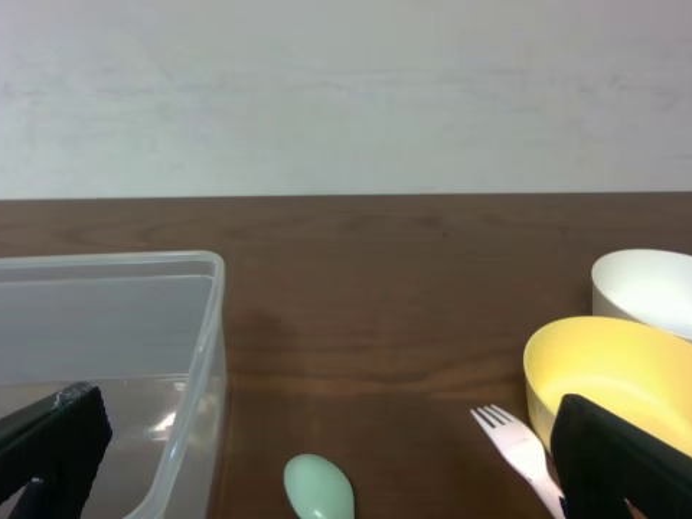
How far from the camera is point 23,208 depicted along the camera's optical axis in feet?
1.918

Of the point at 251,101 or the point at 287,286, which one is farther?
the point at 251,101

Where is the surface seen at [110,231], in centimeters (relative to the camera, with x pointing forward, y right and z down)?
(52.8, -27.4, -3.3)

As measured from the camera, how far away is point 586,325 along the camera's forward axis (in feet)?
1.047

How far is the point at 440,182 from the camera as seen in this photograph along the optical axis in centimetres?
60.3

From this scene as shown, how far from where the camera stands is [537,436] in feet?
0.948

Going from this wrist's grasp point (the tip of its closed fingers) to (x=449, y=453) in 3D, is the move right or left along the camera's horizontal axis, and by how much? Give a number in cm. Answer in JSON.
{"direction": "right", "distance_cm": 6.6}

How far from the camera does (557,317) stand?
15.53 inches

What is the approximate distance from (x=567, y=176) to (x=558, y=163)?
2.3 cm

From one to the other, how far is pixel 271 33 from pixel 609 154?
430 millimetres

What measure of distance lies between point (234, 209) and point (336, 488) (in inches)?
15.57

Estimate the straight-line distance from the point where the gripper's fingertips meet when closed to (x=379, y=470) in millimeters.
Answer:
200

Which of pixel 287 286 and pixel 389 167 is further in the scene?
pixel 389 167

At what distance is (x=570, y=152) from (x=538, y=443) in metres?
0.422

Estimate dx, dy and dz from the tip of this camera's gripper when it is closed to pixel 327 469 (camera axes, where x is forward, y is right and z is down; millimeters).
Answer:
(173, -6, 86)

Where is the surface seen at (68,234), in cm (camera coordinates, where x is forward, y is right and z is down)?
(52.2, -32.0, -2.9)

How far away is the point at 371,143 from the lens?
0.574 meters

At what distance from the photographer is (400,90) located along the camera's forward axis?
0.542 metres

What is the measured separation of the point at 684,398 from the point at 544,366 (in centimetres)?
8.3

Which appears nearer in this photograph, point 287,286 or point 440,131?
point 287,286

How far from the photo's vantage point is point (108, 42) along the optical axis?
0.510 metres

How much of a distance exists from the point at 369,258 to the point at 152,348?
0.760 feet

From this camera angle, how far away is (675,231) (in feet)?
1.717

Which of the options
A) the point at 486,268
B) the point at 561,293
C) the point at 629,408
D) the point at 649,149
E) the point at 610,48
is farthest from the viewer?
the point at 649,149

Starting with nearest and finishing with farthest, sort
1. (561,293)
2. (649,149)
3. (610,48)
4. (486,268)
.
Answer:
(561,293) < (486,268) < (610,48) < (649,149)

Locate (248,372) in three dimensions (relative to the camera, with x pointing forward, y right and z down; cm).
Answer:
(34.1, -7.2, 8.3)

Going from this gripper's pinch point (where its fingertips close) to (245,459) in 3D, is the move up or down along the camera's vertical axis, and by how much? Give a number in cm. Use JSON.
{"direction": "down", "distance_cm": 8.6}
